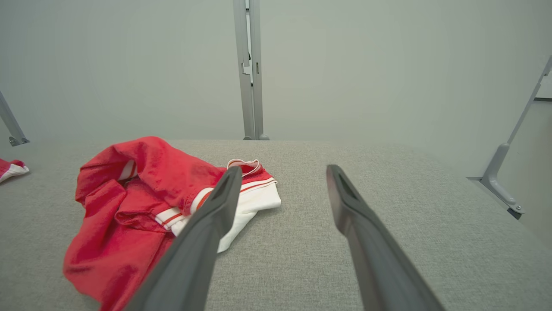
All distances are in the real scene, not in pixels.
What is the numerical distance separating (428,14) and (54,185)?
38.87 inches

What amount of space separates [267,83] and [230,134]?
24.3 centimetres

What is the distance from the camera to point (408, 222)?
10.46 inches

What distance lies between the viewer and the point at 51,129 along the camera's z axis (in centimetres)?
84.2

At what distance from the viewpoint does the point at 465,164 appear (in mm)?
845

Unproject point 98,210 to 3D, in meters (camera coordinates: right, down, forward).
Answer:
(-0.194, 0.062, 0.227)

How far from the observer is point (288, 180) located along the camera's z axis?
0.335 meters

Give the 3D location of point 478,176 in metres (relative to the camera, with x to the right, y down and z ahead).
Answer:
(0.873, 0.097, 0.872)

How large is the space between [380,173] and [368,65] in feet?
1.575

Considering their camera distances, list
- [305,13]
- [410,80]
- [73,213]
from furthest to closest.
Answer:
[410,80], [305,13], [73,213]

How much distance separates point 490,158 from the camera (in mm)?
826

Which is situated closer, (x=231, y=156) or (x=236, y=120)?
(x=231, y=156)

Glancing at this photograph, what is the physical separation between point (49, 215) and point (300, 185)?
0.346 metres

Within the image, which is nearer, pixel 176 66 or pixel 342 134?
pixel 176 66

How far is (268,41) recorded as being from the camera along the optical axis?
2.223ft

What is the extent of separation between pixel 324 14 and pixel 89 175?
2.299 feet

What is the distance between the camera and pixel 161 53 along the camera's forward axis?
2.278 ft

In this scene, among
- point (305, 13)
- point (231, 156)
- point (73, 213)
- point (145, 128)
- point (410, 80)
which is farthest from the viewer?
point (145, 128)

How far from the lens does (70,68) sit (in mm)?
720

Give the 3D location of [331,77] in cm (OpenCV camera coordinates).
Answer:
(19.3, -26.1, 71.7)

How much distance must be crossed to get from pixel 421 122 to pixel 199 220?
0.911 m

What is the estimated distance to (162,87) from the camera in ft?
2.455

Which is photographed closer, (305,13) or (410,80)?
(305,13)
